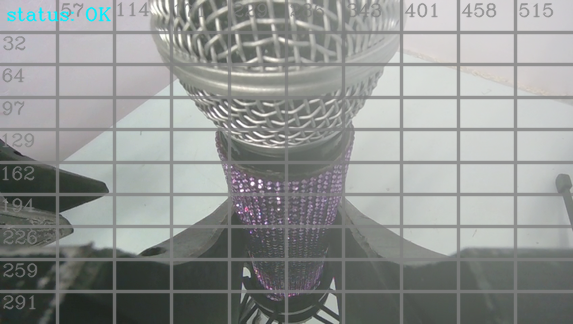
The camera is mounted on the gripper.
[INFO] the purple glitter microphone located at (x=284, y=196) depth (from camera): 7.8 cm.
